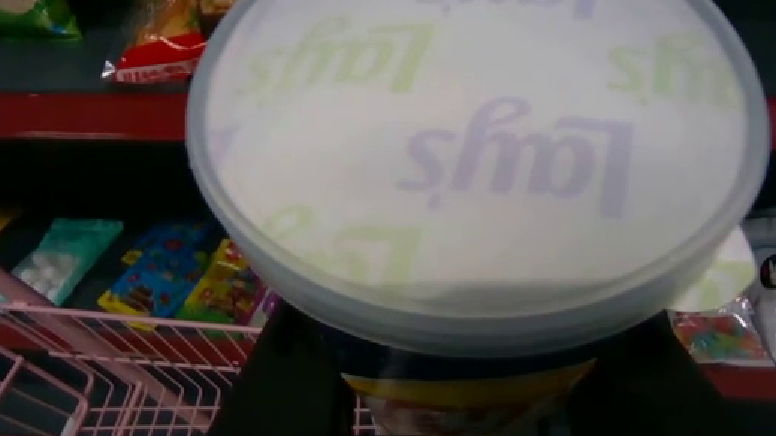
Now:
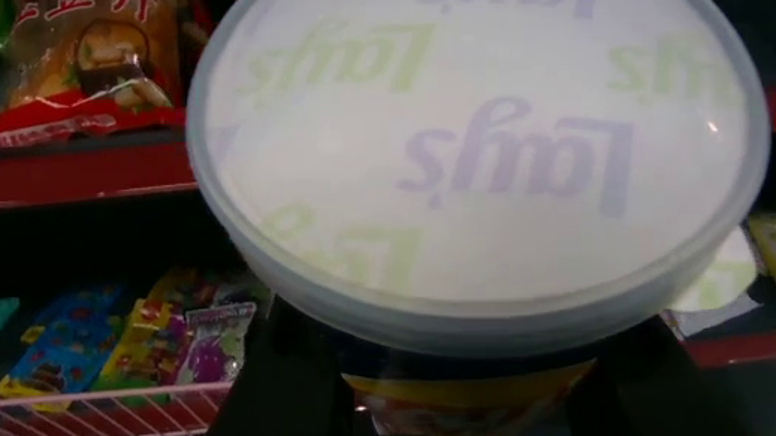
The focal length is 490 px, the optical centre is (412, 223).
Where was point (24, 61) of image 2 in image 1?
[153, 2]
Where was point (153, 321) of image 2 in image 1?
[235, 262]
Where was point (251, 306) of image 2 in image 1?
hidden
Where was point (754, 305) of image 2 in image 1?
out of view
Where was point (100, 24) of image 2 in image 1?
out of view
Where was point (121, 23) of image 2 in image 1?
out of view
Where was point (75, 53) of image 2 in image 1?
out of view
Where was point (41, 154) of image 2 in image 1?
[159, 92]
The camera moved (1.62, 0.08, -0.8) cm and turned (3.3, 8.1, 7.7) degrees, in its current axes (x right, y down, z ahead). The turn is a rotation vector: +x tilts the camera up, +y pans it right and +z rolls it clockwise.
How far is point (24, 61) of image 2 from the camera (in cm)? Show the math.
Same point in image 1: (153, 2)
Lens distortion: small
Corrected for the turn = (153, 2) rotated by (-3.3, -8.1, -7.7) degrees = (36, 60)
Parallax in x = 36 − 24 = 12 px
Pixels from centre = 36 − 412 = -376 px
Depth = (focal length × move right − pixels from centre × move ahead) ÷ parallax = (490 × 1.62 − (-376) × (-0.8)) ÷ 12 = (793.8 − 300.8) ÷ 12 = 493 ÷ 12 = 41.1 cm
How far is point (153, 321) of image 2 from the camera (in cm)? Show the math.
Same point in image 1: (235, 262)
Lens distortion: small
Corrected for the turn = (235, 262) rotated by (-3.3, -8.1, -7.7) degrees = (160, 324)
Parallax in x = 160 − 153 = 7 px, too small to triangulate
Estimated depth ≈ 73.8 cm
